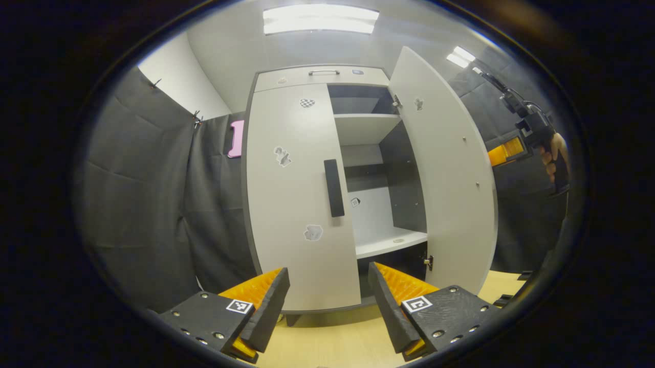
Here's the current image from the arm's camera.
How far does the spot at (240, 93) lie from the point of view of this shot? approximately 2.128 metres
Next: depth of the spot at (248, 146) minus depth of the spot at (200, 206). approximately -0.419 metres
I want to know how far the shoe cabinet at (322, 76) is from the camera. approximately 0.492 metres
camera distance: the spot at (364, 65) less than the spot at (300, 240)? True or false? false
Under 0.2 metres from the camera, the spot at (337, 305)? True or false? false
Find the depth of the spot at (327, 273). approximately 0.385 metres
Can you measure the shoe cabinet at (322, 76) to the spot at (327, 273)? approximately 0.748 metres
